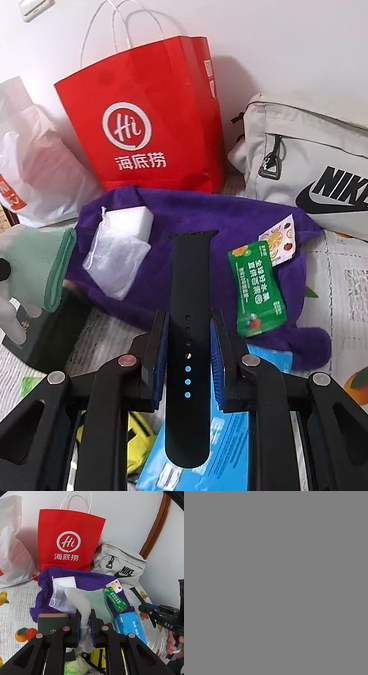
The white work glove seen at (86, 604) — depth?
10.8cm
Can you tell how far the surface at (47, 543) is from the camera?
25.5cm
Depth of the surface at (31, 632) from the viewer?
17.5cm
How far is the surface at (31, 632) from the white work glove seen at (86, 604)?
21.1cm
